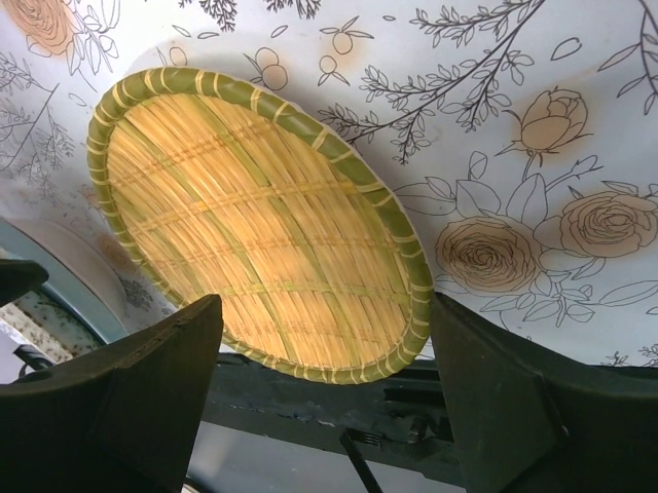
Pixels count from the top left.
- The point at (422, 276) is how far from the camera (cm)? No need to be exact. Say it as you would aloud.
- Fourteen centimetres.
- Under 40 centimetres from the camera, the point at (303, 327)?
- Yep.
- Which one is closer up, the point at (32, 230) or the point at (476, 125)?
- The point at (476, 125).
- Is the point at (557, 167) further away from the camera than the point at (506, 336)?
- Yep.
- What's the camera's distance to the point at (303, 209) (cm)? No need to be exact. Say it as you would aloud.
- Sixteen centimetres.
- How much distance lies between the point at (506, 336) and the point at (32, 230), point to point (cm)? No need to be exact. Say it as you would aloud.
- Thirty-one centimetres.
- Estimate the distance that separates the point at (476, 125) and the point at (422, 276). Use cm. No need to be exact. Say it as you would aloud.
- Five centimetres.
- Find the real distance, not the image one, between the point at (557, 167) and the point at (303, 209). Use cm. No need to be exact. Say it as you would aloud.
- Nine centimetres.
